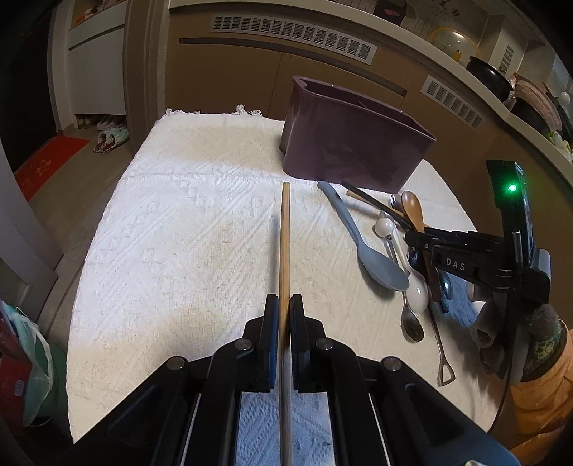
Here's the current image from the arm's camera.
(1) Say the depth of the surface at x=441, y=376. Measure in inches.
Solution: 5.8 in.
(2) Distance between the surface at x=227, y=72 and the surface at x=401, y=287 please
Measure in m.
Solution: 0.892 m.
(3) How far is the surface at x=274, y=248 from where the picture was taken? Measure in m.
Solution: 0.191 m.
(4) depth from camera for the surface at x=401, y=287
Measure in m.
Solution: 0.175 m.
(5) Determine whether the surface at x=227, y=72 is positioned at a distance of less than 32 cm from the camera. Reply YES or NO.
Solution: NO.
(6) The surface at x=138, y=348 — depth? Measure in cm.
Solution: 11.5 cm.
